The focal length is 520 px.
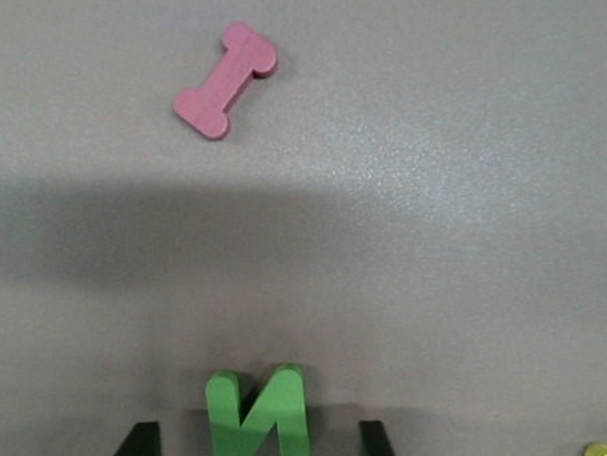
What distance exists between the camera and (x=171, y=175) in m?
0.156

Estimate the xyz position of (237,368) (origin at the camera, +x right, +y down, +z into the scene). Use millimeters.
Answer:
(-21, 44, 159)

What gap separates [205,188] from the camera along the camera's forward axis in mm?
157

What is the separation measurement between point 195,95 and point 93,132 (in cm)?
3.4

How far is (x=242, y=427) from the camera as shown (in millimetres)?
153

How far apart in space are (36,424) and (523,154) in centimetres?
17.4

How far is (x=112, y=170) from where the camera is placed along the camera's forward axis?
155mm

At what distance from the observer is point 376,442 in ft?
0.445

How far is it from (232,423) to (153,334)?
37 mm

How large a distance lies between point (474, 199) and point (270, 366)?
0.081m

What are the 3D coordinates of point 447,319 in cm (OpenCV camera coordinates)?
(4.5, 2.9, 16.1)

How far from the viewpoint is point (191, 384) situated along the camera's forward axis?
15.9 cm

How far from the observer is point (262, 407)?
153 millimetres

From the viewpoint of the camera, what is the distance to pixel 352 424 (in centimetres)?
16.1

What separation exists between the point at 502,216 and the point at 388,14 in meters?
0.070

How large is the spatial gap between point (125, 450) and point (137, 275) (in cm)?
5.1

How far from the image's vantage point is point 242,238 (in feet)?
0.517

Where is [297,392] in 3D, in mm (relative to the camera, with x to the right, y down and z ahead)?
(-2, 50, 153)
